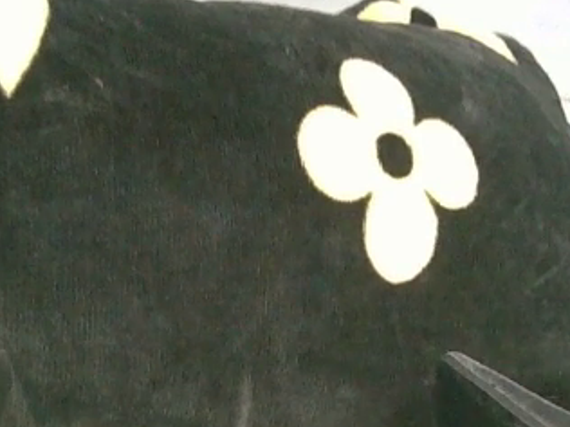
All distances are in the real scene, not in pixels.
The distance separating the point at (276, 197) and the point at (67, 411) is roughly 13 centimetres.
Of the pair the point at (253, 417) and the point at (464, 397), the one farther out is the point at (253, 417).
Straight-line distance, the point at (336, 240) to the point at (253, 417): 9 centimetres.
distance from the point at (316, 244) to the point at (42, 42) is roughly 15 centimetres
Along the camera's viewing axis, the point at (336, 240) is 33 centimetres out.
Of the point at (67, 411) and the point at (276, 197), nearest the camera position is the point at (67, 411).
